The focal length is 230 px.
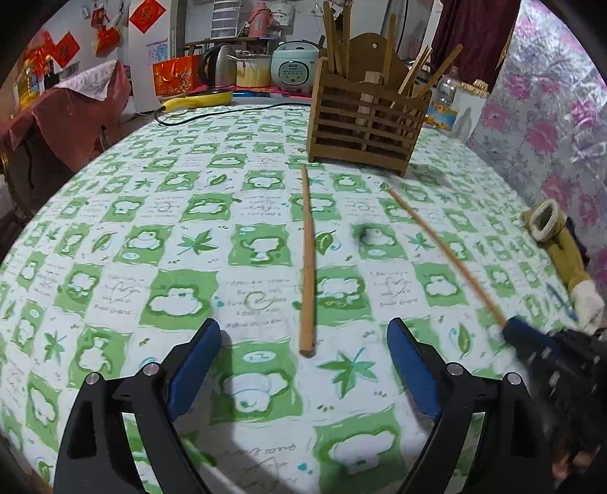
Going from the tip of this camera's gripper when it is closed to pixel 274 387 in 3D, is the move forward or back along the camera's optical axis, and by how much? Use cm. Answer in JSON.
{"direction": "back", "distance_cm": 3.1}

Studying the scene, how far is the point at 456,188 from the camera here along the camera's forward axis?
1.015ft

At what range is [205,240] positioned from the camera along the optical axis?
16.0cm

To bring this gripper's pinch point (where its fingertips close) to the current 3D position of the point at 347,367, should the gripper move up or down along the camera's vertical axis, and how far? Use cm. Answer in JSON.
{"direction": "down", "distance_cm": 2.2}

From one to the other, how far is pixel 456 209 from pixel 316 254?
8.79 inches

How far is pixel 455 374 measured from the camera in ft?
0.209

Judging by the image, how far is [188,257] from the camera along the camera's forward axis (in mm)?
147

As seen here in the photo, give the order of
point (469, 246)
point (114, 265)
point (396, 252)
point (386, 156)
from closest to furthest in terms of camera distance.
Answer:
point (114, 265)
point (396, 252)
point (469, 246)
point (386, 156)

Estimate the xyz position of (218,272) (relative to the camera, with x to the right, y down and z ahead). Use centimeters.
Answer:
(-5.5, 0.9, 14.3)

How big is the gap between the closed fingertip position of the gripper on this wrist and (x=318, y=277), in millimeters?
33

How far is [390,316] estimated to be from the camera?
0.455ft

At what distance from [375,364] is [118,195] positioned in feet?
0.923

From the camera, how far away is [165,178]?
0.705 ft

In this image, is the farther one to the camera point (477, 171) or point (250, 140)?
point (477, 171)

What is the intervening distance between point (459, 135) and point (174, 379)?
3.721ft

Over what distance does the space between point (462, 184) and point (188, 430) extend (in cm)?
46.7

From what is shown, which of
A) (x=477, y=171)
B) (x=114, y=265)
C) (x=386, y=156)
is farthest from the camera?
(x=477, y=171)

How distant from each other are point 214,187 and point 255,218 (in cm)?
6.8

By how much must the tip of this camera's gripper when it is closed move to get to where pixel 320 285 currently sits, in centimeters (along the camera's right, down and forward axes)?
(1.0, -1.8, 1.8)

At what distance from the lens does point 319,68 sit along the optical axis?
0.681 feet

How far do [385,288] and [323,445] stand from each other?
109 millimetres

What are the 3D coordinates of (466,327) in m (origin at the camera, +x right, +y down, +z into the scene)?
(0.120, 0.051, 0.138)

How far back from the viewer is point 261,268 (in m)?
0.151

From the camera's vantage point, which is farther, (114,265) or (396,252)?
(396,252)

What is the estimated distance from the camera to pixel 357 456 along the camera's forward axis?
7.8 cm

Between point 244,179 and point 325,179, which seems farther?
point 325,179

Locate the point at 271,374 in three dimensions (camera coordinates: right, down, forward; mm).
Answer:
(-16, 56, 105)
